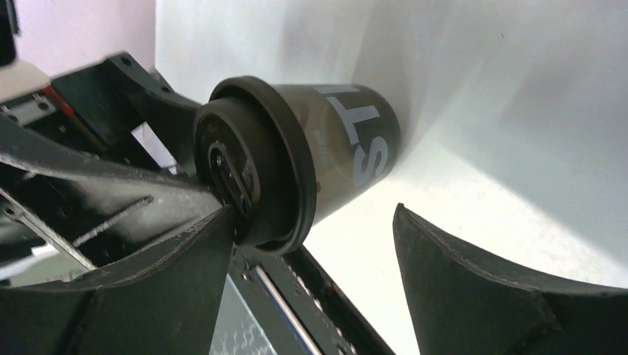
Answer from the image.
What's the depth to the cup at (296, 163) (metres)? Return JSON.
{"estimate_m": 0.135}
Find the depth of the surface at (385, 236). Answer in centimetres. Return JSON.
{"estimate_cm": 22.6}
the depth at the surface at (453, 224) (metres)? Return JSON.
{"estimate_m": 0.186}
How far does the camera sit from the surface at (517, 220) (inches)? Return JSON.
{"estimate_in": 6.3}
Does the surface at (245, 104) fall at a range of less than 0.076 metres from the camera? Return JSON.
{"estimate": false}
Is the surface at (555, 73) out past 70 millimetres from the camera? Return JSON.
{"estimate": true}
